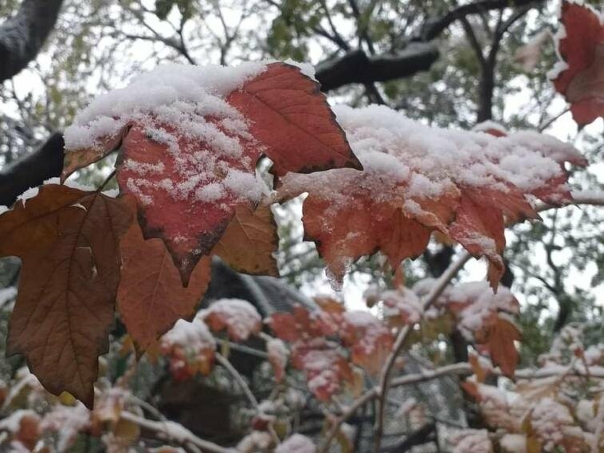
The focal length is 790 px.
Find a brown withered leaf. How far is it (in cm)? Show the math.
Location: (62, 281)
Opposite edges: (59, 186), (65, 390)
Apparent size = √((65 - 59)² + (390 - 186)²) = 204 px
Real size ≈ 10.5 cm
Depth = focal length · real size / apparent size = 790 · 10.5 / 204 = 40.7 cm
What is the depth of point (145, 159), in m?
0.363
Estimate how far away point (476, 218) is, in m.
0.432
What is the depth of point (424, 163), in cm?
43.8
